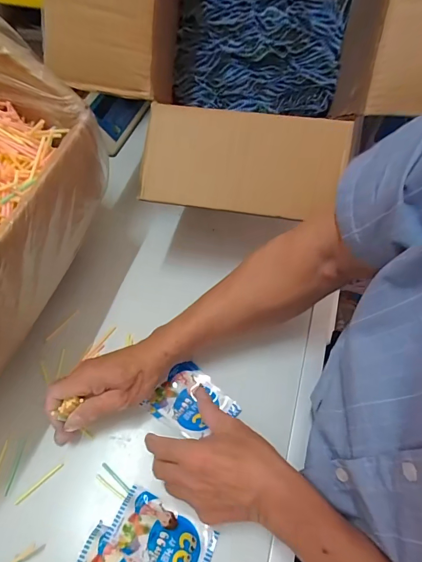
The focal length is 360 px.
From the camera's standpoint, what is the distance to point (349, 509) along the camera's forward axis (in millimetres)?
318

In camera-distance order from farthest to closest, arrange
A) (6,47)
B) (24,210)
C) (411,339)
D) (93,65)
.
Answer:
(93,65)
(6,47)
(24,210)
(411,339)

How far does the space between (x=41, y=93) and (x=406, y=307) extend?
418mm

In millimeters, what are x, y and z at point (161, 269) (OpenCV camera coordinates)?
(-77, -15, 537)

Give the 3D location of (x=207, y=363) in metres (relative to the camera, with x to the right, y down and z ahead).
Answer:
(-0.008, 0.110, 0.466)

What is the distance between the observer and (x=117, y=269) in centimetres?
60.3

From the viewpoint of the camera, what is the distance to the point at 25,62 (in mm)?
385

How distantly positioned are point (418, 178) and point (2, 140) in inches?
16.05

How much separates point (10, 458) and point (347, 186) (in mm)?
475

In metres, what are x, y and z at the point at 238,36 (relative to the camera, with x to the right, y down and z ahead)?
(0.037, -0.388, 0.619)

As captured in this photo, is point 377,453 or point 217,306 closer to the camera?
point 377,453

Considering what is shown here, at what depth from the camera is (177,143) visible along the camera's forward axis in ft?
1.426

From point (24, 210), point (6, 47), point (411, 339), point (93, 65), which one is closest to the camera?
point (411, 339)

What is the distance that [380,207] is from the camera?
302 mm

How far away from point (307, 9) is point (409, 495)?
26.26 inches

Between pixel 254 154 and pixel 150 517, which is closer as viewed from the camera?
pixel 150 517

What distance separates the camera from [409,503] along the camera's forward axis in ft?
0.814

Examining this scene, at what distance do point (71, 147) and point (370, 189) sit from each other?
28.9 cm

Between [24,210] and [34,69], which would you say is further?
[34,69]

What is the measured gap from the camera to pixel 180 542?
0.350 meters

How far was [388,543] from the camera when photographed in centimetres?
27.2

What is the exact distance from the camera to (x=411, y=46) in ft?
1.475

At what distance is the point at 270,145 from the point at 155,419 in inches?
13.84
